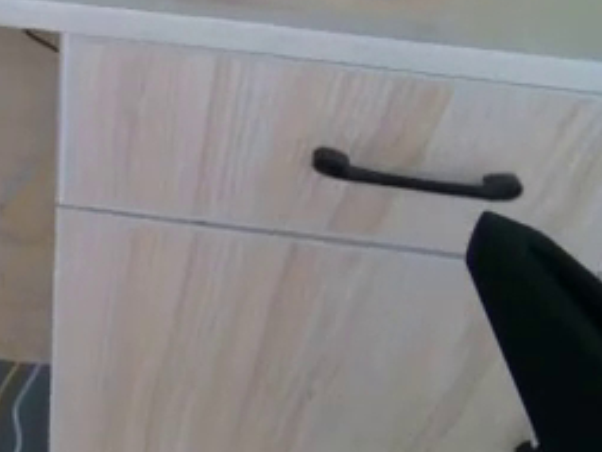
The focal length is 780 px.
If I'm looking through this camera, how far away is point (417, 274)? Roughly 57.7cm from the viewpoint.
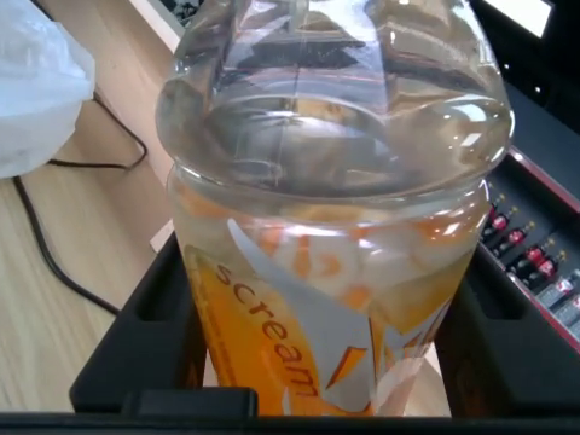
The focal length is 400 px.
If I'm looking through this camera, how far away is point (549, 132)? Roughly 168.5cm from the viewpoint.
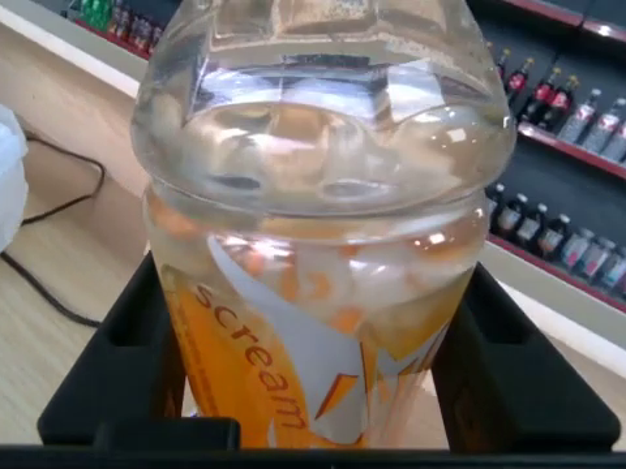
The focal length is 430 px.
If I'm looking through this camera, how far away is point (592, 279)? Roughly 164.9cm from the viewpoint.
